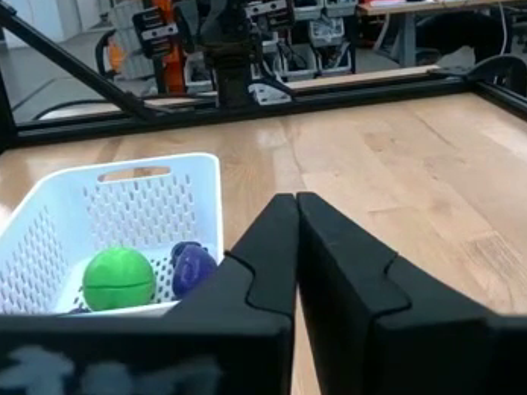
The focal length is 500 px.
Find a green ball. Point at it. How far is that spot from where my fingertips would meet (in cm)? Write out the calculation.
Where the fingertips would meet: at (294, 211), depth: about 10.9 cm
Green ball: at (119, 277), depth: about 33.1 cm
Forward = object depth - fingertip depth = 33.1 - 10.9 = 22.2 cm
Right of the fingertips: about -9.6 cm
Down from the fingertips: about 8.2 cm
Distance = sqrt(forward^2 + right^2 + down^2) = sqrt(22.2^2 + (-9.6)^2 + 8.2^2) = 25.5 cm
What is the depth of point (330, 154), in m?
0.571
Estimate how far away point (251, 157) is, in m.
0.586
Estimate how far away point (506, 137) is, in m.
0.556
